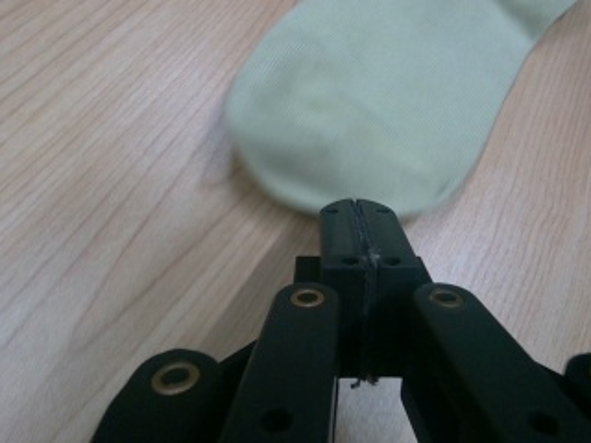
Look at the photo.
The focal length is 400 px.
Compute the norm of the vector from the surface at (54, 288) to the surface at (108, 168). Tell me briefly.
roughly 33 mm
Tell me which of the surface at (508, 222) and the surface at (429, 47) is more distant from the lens. Tell me briefly.
The surface at (429, 47) sits farther back.
Please report the distance between the lens and the sock at pixel (377, 102). Tell me briefly.
That's 128 mm.
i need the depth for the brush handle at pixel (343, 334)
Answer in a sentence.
I can't tell, because I don't see any brush handle.
